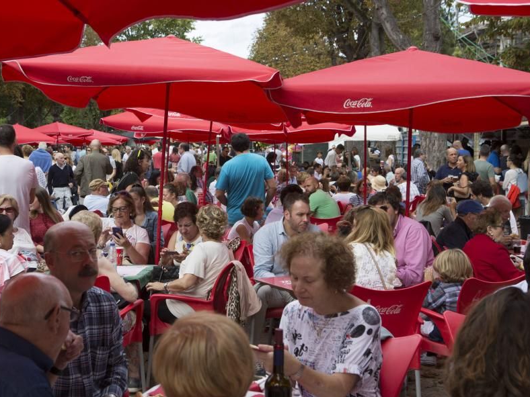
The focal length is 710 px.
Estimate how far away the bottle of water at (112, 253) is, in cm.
697.3
